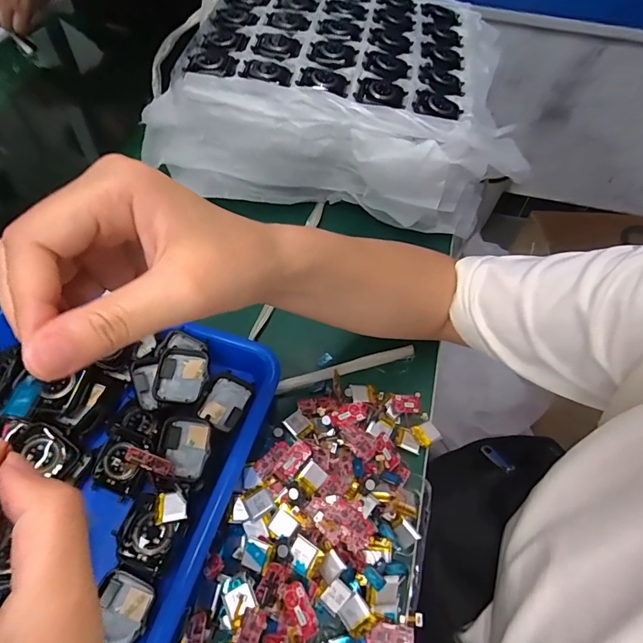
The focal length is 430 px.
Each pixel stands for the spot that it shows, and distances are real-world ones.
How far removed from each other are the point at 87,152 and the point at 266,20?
0.616m

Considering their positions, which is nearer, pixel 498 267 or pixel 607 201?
pixel 498 267

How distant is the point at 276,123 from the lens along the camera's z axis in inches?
15.55

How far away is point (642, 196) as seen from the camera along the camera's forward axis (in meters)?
1.262

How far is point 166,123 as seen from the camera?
420 millimetres

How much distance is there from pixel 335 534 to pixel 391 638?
7.0 centimetres

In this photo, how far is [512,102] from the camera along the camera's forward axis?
1.016m

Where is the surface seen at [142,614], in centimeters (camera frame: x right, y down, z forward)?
(-10.7, 17.5, 25.9)

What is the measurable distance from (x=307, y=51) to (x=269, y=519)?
40.9 cm

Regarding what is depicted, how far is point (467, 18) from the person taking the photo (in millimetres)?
469

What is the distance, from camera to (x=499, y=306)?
0.298 meters

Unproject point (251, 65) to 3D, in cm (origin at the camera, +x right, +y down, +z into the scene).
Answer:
(-6.4, -23.3, 39.6)

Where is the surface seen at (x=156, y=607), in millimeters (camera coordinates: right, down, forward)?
(-101, 175, 265)

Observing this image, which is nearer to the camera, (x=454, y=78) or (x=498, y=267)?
(x=498, y=267)

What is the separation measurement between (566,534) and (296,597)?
16.7 centimetres

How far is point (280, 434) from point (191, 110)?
30.3 cm

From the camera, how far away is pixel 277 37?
0.422 metres

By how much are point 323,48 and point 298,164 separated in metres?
0.107

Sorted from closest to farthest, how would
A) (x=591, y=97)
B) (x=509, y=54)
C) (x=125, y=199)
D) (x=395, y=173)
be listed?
1. (x=125, y=199)
2. (x=395, y=173)
3. (x=509, y=54)
4. (x=591, y=97)

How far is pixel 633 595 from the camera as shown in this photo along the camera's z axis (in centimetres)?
20.5

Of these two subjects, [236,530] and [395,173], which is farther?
[395,173]

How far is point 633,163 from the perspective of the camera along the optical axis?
1173 mm

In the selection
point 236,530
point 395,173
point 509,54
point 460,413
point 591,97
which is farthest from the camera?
point 591,97
